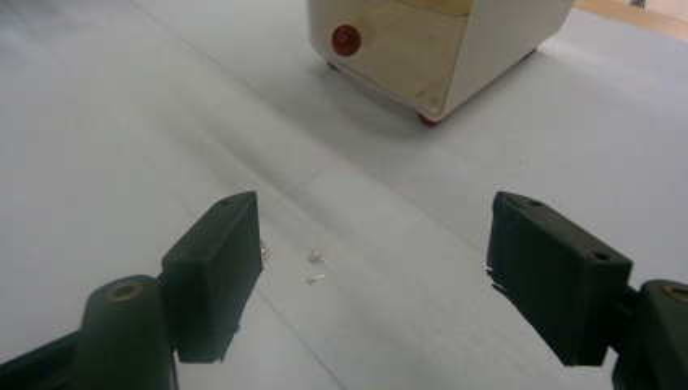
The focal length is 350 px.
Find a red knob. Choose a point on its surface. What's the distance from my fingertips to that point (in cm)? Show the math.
Where the fingertips would meet: at (371, 215), depth ≈ 11.2 cm
Red knob: at (344, 36), depth ≈ 20.0 cm
Forward = object depth − fingertip depth = 20.0 − 11.2 = 8.8 cm
Right of the fingertips ≈ -0.8 cm
Down from the fingertips ≈ -9.6 cm
Distance = √(forward² + right² + down²) = √(8.8² + (-0.8)² + (-9.6)²) = 13.0 cm
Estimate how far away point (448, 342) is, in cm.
15.2
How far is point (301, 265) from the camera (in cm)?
17.5
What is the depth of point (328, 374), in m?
0.144
